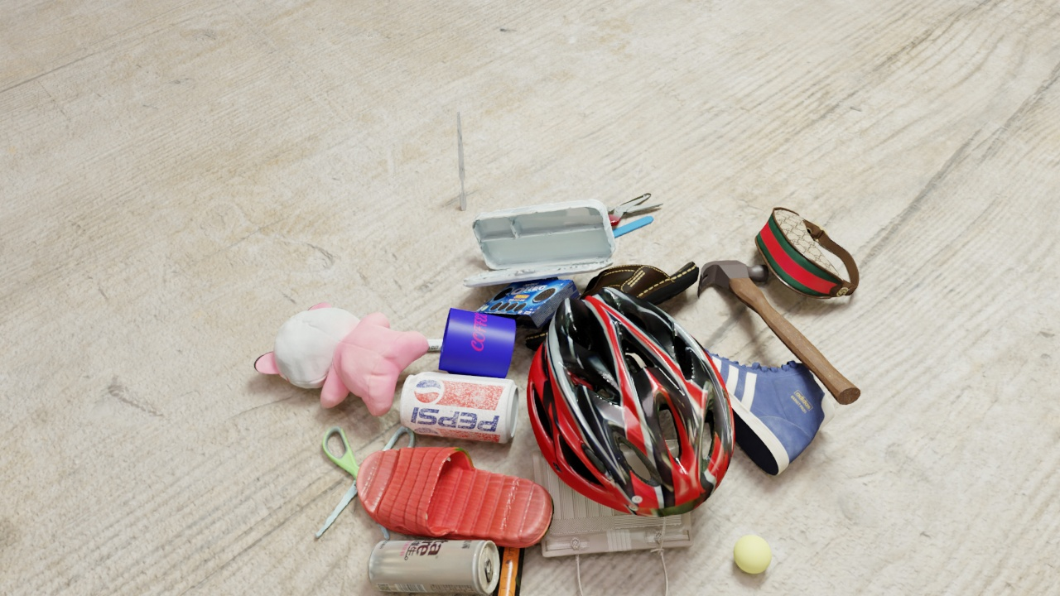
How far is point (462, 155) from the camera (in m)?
1.16
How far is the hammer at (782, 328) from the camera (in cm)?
96.0
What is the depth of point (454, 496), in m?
0.82
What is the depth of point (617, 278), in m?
0.99
